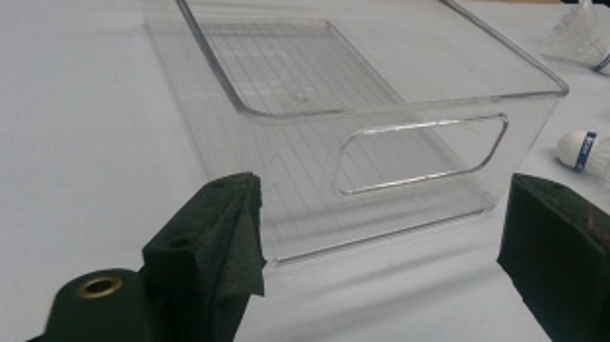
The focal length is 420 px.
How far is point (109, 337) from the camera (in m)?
0.06
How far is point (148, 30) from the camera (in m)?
0.31
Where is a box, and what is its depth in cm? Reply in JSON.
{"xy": [288, 67], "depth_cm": 31.4}
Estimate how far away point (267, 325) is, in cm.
16.5
